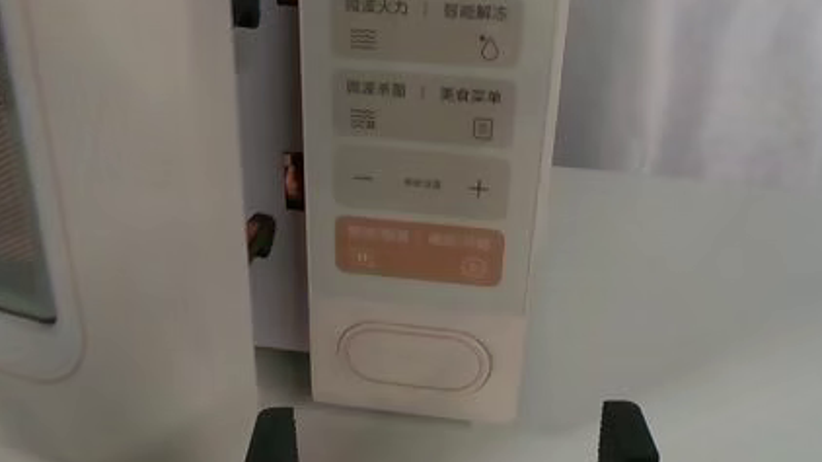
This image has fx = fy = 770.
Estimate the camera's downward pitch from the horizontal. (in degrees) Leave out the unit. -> 31
